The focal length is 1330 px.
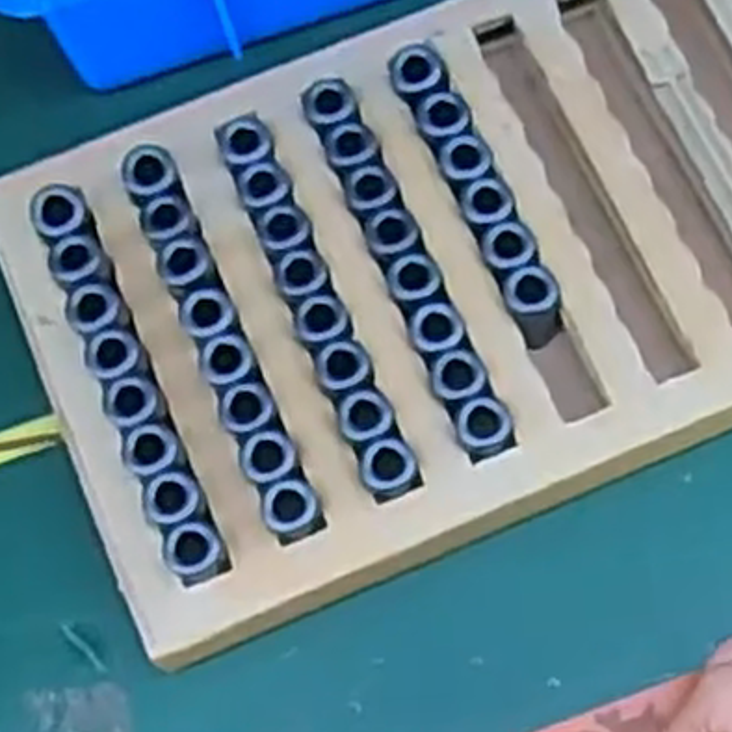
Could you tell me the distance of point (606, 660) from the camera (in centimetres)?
39.9

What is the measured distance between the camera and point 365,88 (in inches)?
17.91

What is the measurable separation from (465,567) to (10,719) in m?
0.148

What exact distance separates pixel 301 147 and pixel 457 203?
55 mm

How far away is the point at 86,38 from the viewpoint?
1.547 ft

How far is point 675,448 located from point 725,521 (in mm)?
28

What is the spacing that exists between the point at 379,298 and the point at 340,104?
0.233 feet

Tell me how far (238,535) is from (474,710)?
89 millimetres

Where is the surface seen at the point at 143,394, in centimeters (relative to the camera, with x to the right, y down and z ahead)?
(-6.7, 0.9, 42.2)

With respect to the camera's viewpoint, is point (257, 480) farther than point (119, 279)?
No

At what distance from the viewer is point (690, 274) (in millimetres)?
420

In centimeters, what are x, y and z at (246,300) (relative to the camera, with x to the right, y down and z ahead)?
(-3.7, -2.0, 43.4)

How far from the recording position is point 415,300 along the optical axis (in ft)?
1.389

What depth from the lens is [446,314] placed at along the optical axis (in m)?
0.417

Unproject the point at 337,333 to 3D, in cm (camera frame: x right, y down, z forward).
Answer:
(-0.8, -1.0, 42.1)

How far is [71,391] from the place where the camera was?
43.0 centimetres

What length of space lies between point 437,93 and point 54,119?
142 mm

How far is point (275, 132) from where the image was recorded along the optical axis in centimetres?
45.2

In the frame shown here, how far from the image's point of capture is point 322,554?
405 mm
